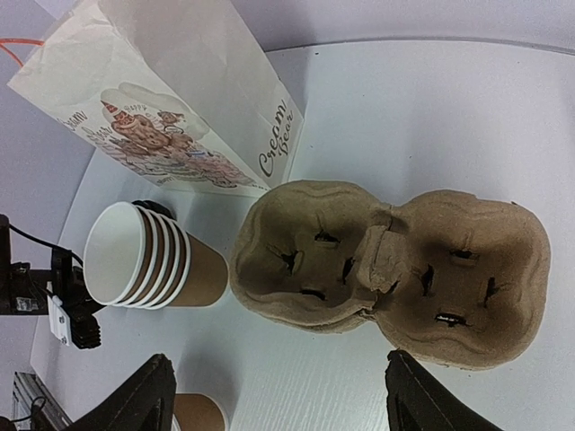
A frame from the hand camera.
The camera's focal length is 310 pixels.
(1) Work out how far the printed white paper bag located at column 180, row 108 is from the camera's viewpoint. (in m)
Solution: Approximately 0.21 m.
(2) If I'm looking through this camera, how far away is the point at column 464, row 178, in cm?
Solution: It's about 27 cm away.
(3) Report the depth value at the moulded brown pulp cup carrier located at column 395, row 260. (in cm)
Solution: Depth: 18 cm.
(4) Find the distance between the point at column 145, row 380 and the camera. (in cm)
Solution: Around 7 cm.
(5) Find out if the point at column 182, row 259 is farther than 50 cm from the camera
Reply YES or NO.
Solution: NO
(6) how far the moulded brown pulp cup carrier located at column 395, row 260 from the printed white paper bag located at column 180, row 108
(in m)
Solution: 0.18 m
